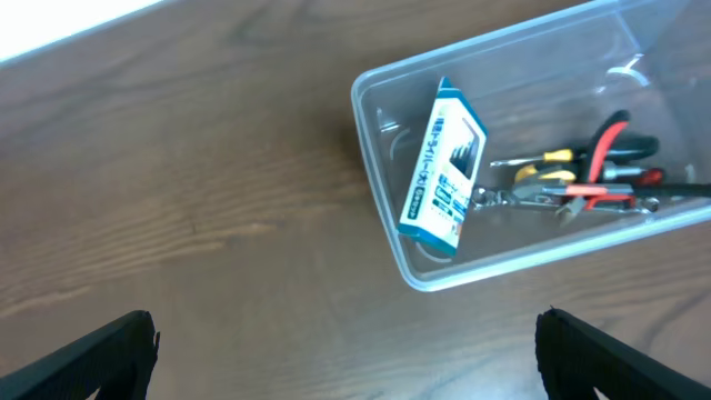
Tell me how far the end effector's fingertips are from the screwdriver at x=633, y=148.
Approx. 36 centimetres.
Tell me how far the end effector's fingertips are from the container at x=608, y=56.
Approx. 42 centimetres.
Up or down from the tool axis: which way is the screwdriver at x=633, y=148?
Down.
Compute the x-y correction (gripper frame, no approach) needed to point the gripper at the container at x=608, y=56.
Right by 26 centimetres, up by 4 centimetres.
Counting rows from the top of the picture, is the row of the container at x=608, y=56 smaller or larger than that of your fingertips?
Smaller.
